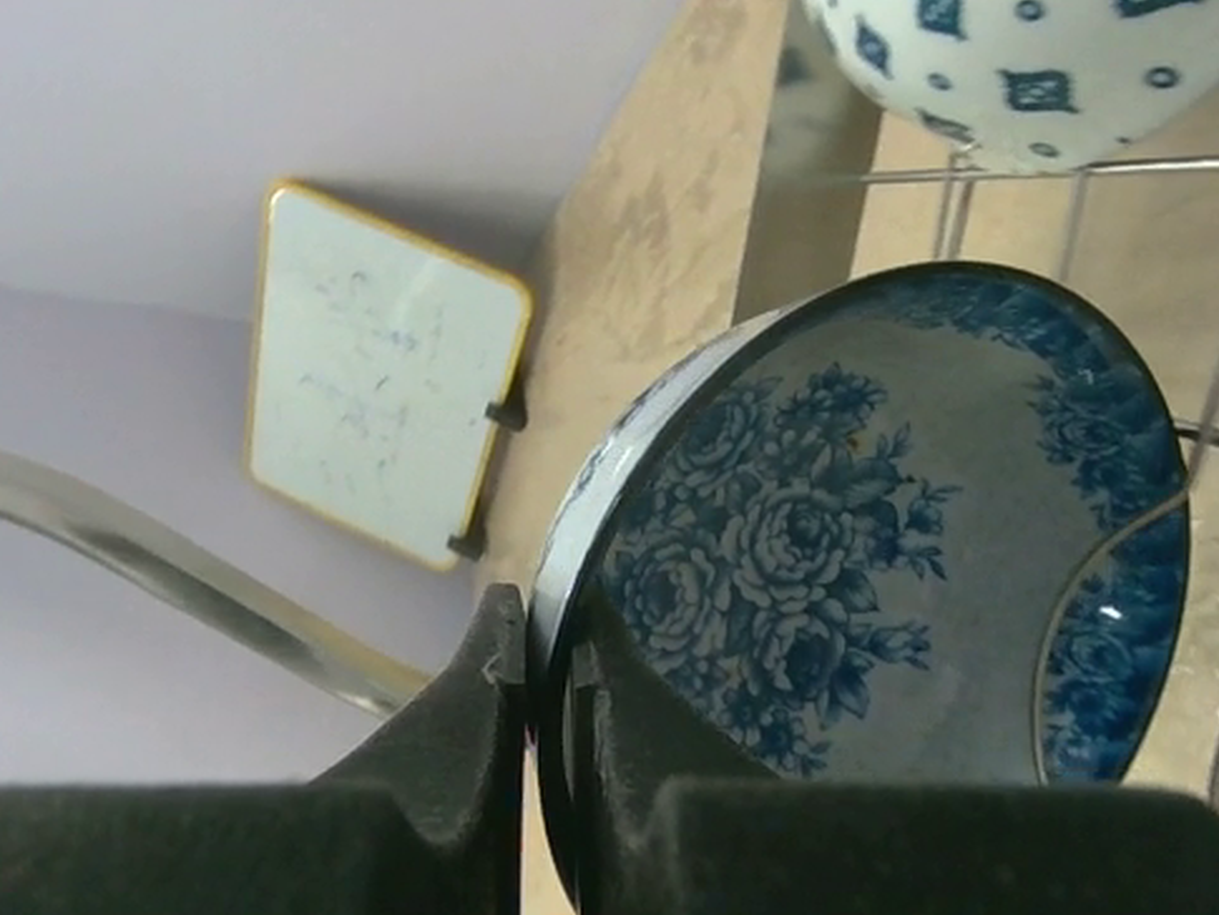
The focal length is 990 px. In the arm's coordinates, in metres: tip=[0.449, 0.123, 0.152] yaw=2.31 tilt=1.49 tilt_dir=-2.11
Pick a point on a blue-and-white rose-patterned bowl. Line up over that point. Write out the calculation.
Blue-and-white rose-patterned bowl: at (843, 514)
Going straight down, the gripper lands at: (796, 625)
Gap right in the image ≈ 0.008 m
Gap up in the image ≈ 0.017 m
Image right, in the arm's axes = (cos(yaw), sin(yaw)) = (cos(2.31), sin(2.31)) = (-0.674, 0.739)
Image up, in the arm's axes = (-sin(yaw), cos(yaw)) = (-0.739, -0.674)
Move = gap right × image right + gap up × image up = 0.008 × (-0.674, 0.739) + 0.017 × (-0.739, -0.674) = (-0.018, -0.006) m
New position = tip + move = (0.449, 0.123) + (-0.018, -0.006) = (0.431, 0.117) m
Distance to move = √((-0.018)² + (-0.006)²) = 0.019 m
Lined up already (within 0.02 m)? 0.019 < 0.02, so yes
